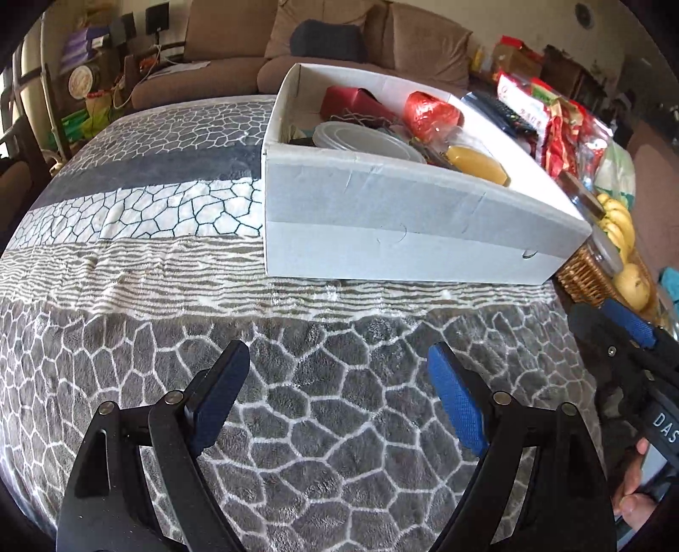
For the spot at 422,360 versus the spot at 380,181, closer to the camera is the spot at 380,181.
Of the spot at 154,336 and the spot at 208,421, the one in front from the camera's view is the spot at 208,421.
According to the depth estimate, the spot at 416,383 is 165 mm from the camera.
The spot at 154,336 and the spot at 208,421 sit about 128 mm from each other.
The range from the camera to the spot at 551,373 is 177 mm.
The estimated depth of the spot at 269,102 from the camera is 461 mm.
